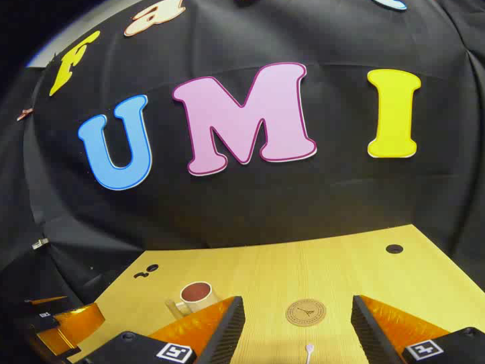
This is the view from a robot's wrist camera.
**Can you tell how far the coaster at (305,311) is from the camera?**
roughly 0.365 metres

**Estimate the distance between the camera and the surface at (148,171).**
roughly 0.629 metres

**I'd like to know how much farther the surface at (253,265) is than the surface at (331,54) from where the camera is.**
roughly 0.150 metres

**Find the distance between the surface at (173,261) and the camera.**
roughly 0.689 metres

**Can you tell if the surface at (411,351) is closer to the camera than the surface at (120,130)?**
yes

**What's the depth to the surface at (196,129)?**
roughly 0.562 metres

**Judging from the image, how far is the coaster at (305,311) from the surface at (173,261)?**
roughly 0.499 metres

